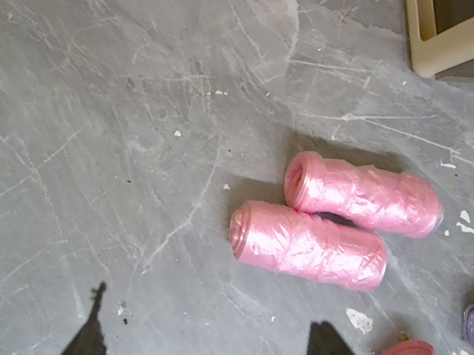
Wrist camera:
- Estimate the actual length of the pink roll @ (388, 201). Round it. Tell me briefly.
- Around 11 cm long.
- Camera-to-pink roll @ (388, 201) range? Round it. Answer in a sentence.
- It's 26 cm away.
